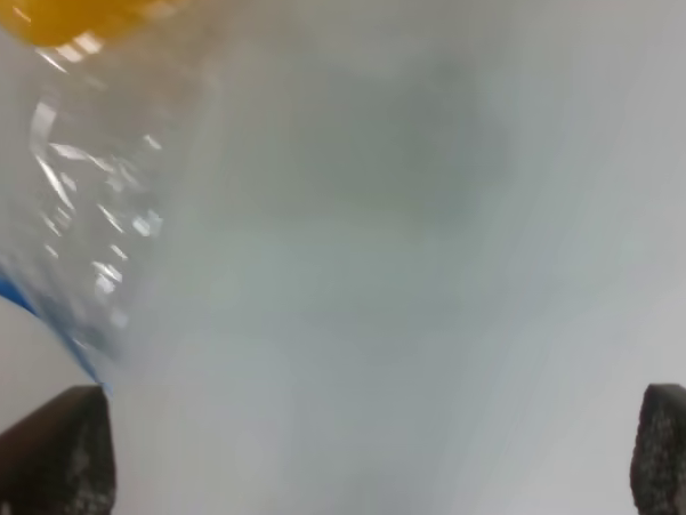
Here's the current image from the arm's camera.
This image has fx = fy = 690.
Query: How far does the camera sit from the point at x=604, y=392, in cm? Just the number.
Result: 27.3
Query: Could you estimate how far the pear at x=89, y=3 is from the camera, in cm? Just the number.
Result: 27.7
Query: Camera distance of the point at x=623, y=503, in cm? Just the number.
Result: 28.0
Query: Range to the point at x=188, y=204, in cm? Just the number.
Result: 29.4
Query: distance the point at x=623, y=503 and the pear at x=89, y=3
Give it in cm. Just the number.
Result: 29.0
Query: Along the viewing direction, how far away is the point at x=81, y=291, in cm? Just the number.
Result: 31.4
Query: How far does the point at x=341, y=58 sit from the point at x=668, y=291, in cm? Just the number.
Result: 15.1
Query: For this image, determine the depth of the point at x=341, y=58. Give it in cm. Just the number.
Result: 26.5
